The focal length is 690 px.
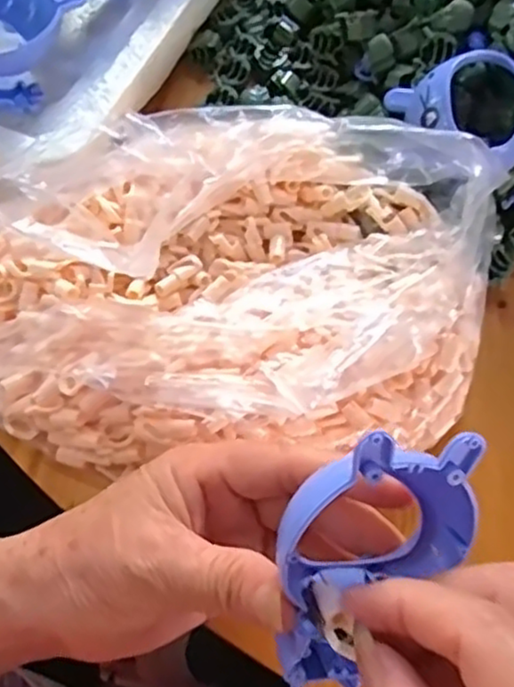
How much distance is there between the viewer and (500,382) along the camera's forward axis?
13.15 inches

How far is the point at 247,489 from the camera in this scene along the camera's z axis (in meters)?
0.24

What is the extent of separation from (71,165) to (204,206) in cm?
6.3

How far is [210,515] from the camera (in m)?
0.24

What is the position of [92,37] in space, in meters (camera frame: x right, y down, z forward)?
(-0.083, -0.154, 0.340)

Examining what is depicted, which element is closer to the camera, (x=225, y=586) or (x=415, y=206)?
(x=225, y=586)

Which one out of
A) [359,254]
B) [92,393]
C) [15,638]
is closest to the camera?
[15,638]

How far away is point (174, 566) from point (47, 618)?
0.05 metres

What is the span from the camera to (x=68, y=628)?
232 millimetres

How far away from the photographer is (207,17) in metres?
0.37

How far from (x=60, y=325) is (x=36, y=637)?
120mm

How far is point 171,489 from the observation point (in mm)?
238

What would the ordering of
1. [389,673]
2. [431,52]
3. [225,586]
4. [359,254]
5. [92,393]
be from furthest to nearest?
1. [431,52]
2. [359,254]
3. [92,393]
4. [225,586]
5. [389,673]

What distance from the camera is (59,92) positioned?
32.4 cm

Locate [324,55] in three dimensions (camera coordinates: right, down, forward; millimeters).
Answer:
(35, -154, 369)

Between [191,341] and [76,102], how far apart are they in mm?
128

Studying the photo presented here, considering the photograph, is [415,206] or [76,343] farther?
[415,206]

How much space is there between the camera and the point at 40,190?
0.26 meters

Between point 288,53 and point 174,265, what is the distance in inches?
5.64

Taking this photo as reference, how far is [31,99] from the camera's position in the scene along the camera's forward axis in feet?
1.03

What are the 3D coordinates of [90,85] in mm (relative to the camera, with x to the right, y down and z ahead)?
(-79, -122, 318)

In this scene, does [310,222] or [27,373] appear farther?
[310,222]
